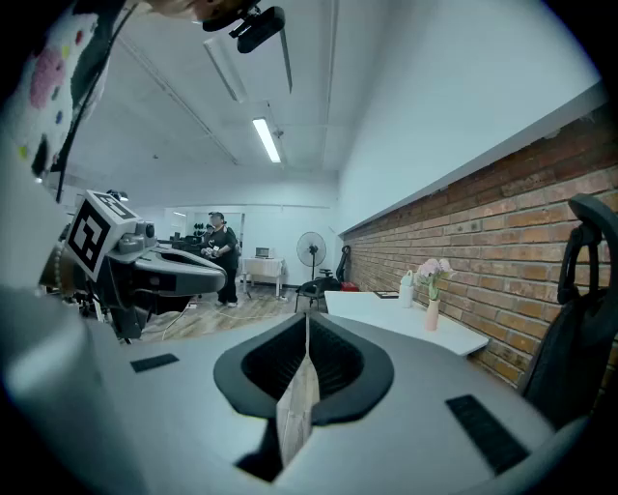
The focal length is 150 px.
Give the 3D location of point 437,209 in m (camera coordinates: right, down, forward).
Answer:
(0.763, -0.186, 0.686)

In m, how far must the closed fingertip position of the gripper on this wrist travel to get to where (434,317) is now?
0.680

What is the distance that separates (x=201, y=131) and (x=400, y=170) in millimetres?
3765

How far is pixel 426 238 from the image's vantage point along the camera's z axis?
2.597ft

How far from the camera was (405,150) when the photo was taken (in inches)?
30.89

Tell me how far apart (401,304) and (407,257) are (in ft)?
1.305

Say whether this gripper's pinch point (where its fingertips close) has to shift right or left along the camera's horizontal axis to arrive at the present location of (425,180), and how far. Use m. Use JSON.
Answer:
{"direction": "right", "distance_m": 0.635}

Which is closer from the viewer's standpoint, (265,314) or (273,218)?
(265,314)

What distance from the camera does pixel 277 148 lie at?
111.78 inches

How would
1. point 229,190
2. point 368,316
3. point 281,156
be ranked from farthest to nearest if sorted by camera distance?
point 229,190
point 281,156
point 368,316

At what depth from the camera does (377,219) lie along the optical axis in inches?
63.15

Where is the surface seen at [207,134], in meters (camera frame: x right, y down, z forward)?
(-2.251, -2.339, 2.396)

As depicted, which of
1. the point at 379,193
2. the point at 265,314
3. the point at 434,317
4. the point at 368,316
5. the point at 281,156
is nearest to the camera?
the point at 434,317

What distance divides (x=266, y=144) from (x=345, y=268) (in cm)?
289.7

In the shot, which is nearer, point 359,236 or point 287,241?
point 359,236

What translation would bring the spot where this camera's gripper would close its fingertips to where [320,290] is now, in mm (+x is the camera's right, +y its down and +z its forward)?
(176, 704, 2035)

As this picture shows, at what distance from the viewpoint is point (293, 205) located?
3.614m

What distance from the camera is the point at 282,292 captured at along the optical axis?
3226mm

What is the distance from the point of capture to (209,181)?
3.696 meters

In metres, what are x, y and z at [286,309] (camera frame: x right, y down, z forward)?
(-0.388, 1.182, 2.335)

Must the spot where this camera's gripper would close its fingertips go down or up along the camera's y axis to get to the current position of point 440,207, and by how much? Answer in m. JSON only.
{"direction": "up", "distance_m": 0.246}

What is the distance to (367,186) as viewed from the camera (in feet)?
5.125

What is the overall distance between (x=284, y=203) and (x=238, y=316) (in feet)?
8.995

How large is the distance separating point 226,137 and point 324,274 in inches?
143.31

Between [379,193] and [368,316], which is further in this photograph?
[379,193]

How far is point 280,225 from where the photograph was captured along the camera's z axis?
360.2cm

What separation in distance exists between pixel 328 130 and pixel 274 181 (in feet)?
6.384
